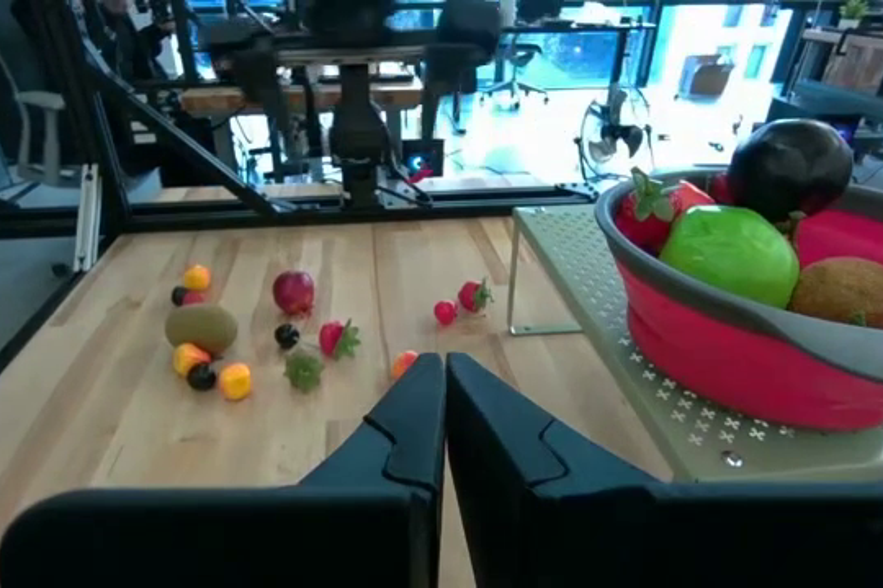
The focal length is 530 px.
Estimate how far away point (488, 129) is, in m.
3.848
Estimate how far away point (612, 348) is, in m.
0.318
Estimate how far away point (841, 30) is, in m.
2.920
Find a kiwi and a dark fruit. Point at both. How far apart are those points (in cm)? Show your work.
Kiwi: at (849, 291), depth ~ 26.6 cm
Dark fruit: at (793, 160), depth ~ 27.7 cm
Offset across the image ~ 7.2 cm
Depth offset = 27.7 - 26.6 = 1.1 cm
Distance = sqrt(offset across the image**2 + depth offset**2) = sqrt(7.2**2 + 1.1**2) = 7.3 cm
